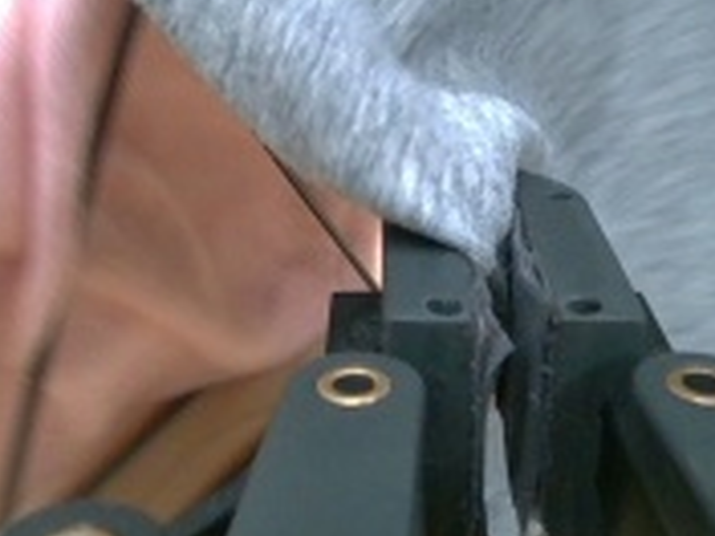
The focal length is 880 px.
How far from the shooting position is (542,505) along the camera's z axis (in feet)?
0.272

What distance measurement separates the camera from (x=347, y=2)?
88 millimetres

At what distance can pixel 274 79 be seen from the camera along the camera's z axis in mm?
87

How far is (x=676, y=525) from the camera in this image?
0.062m

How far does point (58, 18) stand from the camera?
142 mm

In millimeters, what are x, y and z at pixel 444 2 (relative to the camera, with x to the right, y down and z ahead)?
(10, -29, 93)

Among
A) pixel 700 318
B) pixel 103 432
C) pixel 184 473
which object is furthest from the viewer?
pixel 184 473

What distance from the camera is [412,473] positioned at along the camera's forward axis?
62 millimetres

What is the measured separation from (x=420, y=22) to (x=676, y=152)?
0.055 m

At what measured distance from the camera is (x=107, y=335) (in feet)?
0.770

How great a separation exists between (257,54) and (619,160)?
6.1cm

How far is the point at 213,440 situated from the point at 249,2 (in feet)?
0.764

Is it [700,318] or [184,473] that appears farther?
[184,473]

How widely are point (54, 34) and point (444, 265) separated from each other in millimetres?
88

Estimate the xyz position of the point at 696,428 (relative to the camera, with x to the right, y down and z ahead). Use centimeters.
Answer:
(2.5, 1.2, 6.5)

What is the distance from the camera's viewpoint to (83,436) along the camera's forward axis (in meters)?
0.255

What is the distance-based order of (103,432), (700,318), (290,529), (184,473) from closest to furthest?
(290,529) → (700,318) → (103,432) → (184,473)

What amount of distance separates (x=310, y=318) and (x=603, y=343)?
0.745ft

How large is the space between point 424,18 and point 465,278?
29 mm

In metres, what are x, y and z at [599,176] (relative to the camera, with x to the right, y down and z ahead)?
(0.035, -0.013, 0.125)

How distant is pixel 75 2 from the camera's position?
0.465ft

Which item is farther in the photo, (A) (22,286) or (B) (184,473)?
(B) (184,473)

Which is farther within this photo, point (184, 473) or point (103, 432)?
point (184, 473)
